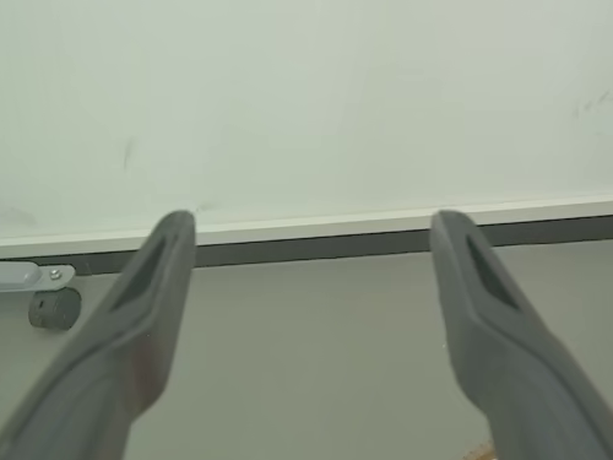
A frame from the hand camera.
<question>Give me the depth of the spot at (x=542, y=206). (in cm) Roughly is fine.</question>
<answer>77</answer>
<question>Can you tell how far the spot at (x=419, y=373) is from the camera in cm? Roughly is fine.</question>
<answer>68</answer>
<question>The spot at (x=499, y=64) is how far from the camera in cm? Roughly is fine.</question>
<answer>67</answer>
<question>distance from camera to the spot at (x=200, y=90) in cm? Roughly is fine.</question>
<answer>69</answer>
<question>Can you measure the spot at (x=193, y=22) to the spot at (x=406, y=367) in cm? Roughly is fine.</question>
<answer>46</answer>
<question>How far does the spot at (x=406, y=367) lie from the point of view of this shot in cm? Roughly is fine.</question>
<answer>69</answer>
